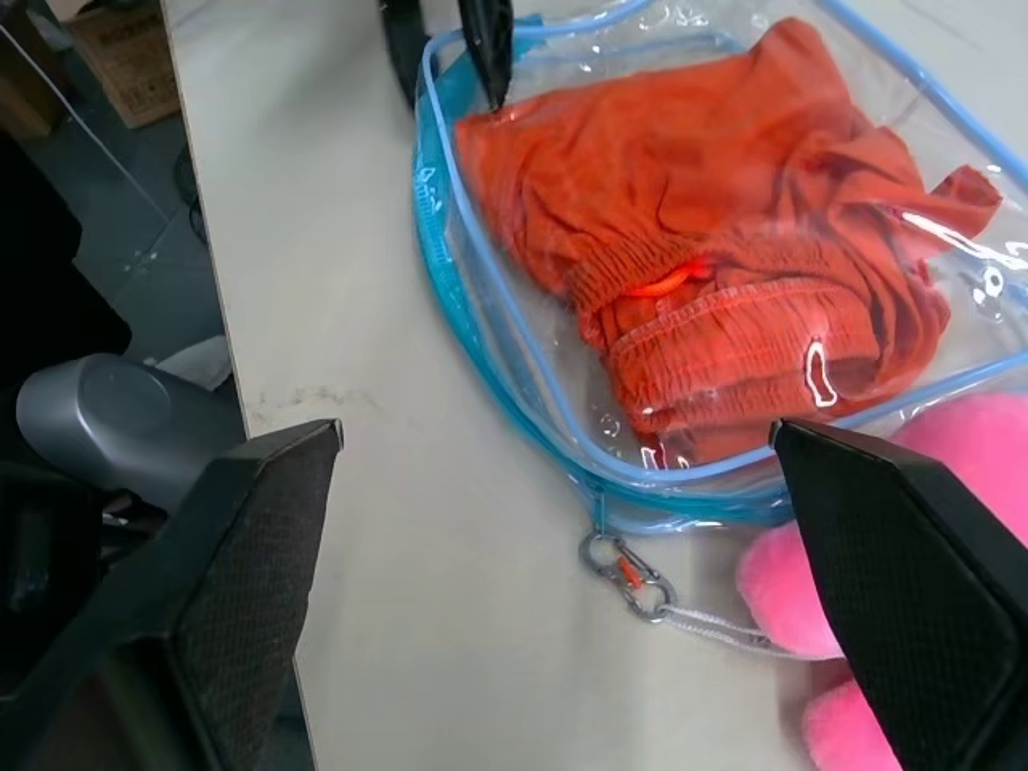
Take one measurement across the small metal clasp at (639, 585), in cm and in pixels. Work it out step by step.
Real size ≈ 3.2 cm
Opposite edges: (589, 535), (667, 613)
Size in the image = √((667 − 589)² + (613 − 535)²) = 110 px
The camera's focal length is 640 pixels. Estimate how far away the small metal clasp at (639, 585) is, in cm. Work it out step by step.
Distance from the camera = focal length × real size ÷ size in the image = 640 × 3.2 ÷ 110 = 18.6 cm
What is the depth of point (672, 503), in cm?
19.2
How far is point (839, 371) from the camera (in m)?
0.20
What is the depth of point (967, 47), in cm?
31.9
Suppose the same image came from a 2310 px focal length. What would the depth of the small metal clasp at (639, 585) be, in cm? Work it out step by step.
Distance from the camera = focal length × real size ÷ size in the image = 2310 × 3.2 ÷ 110 = 67.2 cm
